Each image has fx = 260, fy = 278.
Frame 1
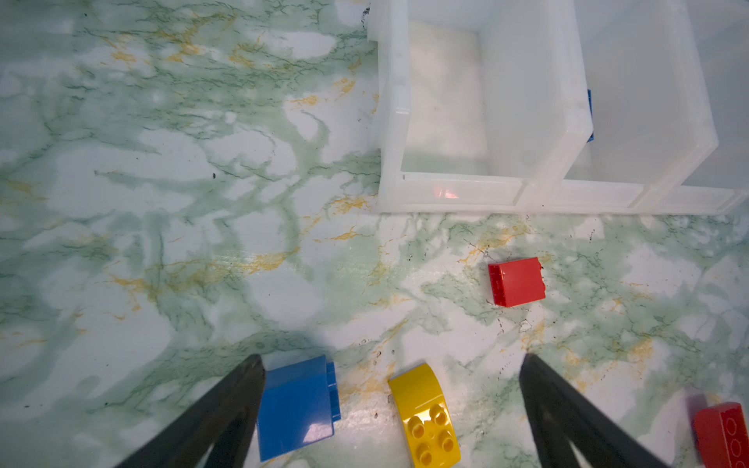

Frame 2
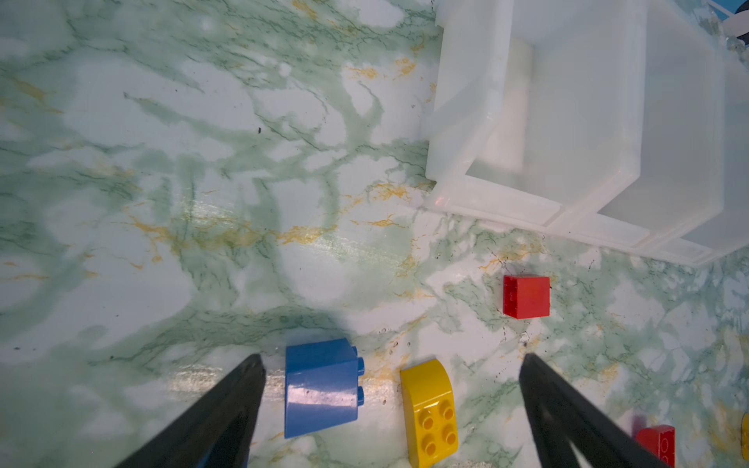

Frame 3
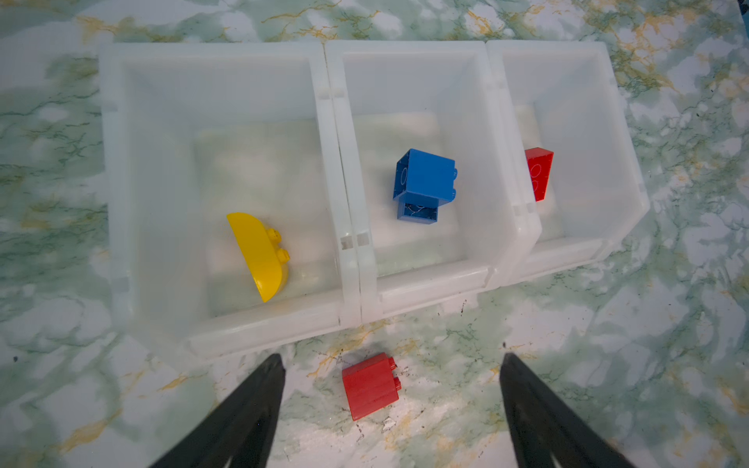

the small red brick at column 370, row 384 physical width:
39 millimeters
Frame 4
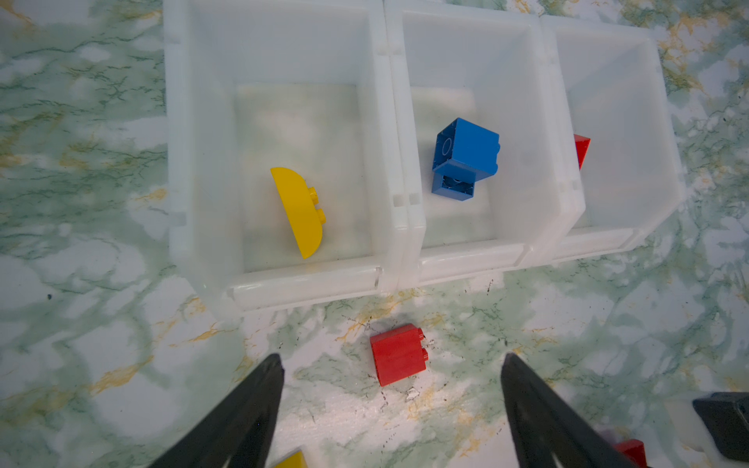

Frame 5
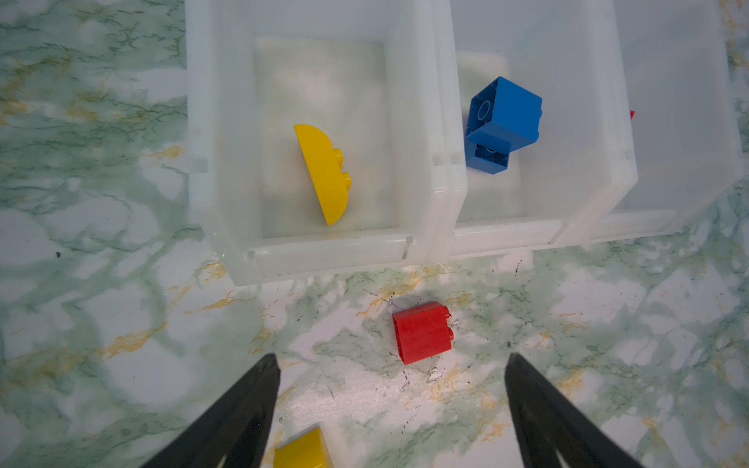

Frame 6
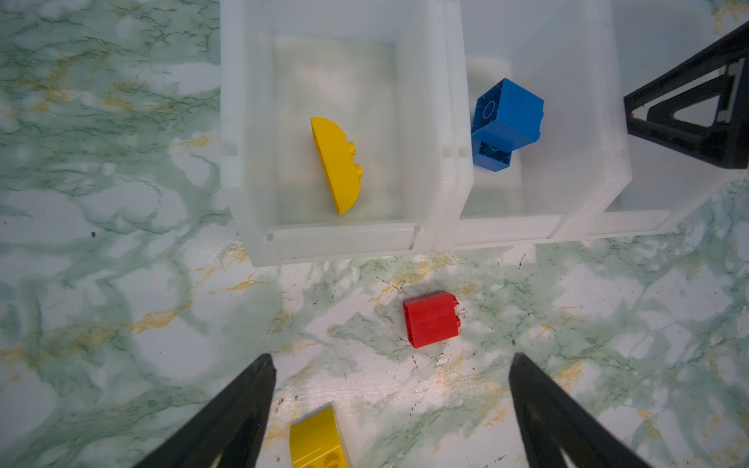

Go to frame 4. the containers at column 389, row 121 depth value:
160 millimeters
